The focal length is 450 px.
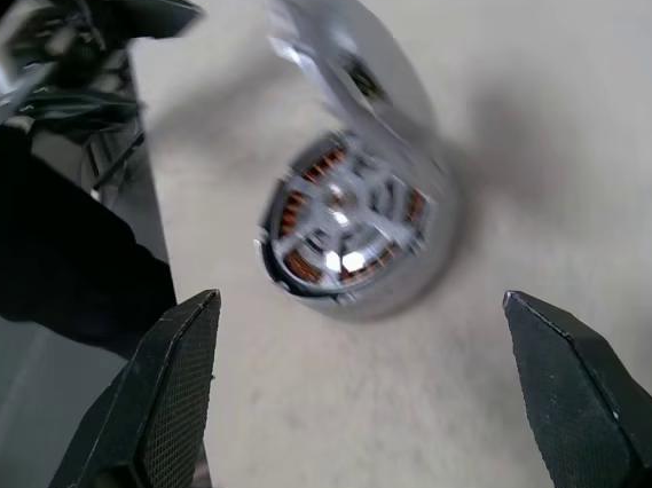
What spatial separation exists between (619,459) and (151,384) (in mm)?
69

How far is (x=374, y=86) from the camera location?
0.137 m

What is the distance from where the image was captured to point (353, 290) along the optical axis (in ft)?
0.594

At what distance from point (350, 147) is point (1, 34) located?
0.202m

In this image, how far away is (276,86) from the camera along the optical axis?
311 mm

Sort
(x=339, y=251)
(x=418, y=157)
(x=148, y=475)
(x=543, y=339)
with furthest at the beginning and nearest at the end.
(x=339, y=251) > (x=418, y=157) > (x=543, y=339) > (x=148, y=475)

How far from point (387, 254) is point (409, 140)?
0.166ft

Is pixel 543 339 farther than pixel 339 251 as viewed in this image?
No

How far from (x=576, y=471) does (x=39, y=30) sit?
12.23 inches

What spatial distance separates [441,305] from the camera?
0.577 feet

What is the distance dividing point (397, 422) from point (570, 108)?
0.467 feet

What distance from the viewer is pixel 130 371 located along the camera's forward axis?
0.072m

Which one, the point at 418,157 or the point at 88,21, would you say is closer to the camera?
the point at 418,157

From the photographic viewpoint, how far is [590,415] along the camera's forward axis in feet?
0.234

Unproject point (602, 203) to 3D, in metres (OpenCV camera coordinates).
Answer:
(0.098, -0.014, 0.161)

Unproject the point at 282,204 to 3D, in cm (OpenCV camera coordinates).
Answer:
(-2.1, -1.9, 21.5)

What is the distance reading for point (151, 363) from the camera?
0.240ft

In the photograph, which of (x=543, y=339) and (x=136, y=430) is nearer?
(x=136, y=430)

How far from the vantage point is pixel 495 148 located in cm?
19.5

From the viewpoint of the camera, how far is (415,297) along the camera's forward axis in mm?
183

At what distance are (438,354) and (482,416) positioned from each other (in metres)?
0.026

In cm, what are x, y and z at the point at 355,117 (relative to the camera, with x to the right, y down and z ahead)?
(0.8, -3.5, 12.4)

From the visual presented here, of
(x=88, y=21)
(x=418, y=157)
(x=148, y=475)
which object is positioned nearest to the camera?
(x=148, y=475)
